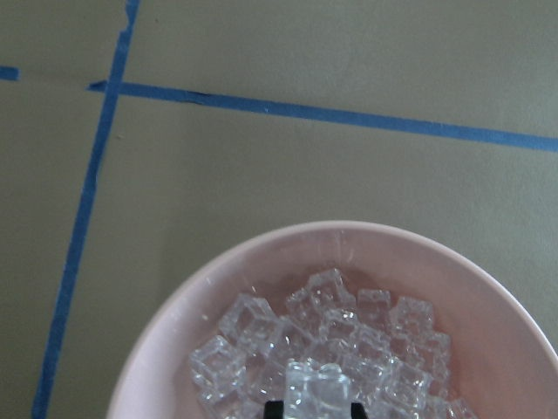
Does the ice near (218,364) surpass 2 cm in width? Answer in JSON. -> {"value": true}
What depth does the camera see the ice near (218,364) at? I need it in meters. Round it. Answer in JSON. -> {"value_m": 0.23}
